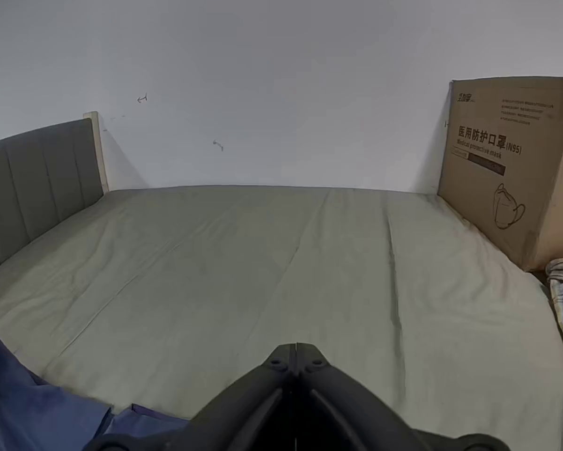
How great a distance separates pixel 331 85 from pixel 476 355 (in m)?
0.940

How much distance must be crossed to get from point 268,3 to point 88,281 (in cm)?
104.7

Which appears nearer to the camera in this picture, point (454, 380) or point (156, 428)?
point (156, 428)

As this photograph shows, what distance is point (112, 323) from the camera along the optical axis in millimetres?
362

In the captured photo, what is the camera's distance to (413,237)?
633mm

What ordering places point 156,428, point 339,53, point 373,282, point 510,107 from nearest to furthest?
point 156,428 → point 373,282 → point 510,107 → point 339,53

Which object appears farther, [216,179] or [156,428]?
[216,179]

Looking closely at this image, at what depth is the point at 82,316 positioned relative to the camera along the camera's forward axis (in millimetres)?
366

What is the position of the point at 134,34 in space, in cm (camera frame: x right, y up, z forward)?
(-61.9, 79.6, 81.6)

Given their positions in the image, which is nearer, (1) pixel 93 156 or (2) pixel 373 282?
(2) pixel 373 282

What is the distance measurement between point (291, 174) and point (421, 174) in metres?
0.550

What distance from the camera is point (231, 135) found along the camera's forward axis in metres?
0.994

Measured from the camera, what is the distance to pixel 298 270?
20.06 inches

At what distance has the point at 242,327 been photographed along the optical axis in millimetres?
372

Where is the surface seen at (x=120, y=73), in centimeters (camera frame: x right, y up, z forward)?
(-69.3, 64.9, 88.7)

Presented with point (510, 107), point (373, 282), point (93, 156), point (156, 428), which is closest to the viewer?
point (156, 428)

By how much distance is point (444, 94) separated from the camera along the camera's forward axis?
0.857 metres

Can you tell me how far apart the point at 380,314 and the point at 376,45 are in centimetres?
93.9

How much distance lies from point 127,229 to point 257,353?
57.7 cm

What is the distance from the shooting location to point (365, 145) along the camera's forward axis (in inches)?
38.46

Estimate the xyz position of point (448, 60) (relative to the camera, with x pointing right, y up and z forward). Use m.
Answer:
(0.650, 0.672, 0.791)

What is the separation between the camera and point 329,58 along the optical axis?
2.791 feet

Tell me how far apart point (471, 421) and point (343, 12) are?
1.168m
